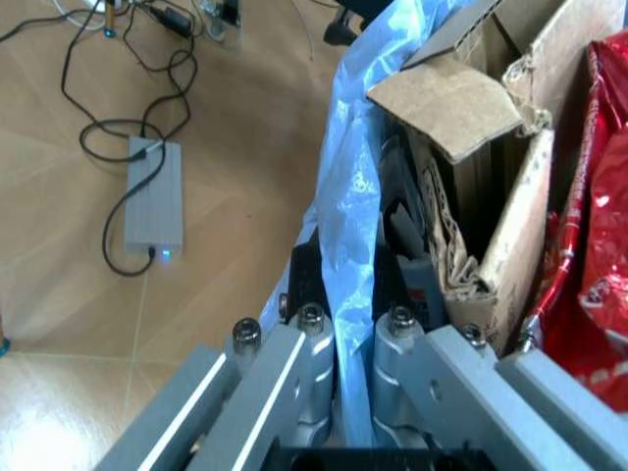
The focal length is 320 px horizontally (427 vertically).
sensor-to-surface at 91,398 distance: 0.657 metres
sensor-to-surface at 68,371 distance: 0.656 metres
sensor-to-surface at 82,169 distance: 0.826 metres
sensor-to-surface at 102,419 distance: 0.653 metres
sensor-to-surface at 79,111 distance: 0.883 metres
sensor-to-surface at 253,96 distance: 1.208 metres
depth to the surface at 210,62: 1.178 metres
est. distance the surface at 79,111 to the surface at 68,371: 0.544 metres
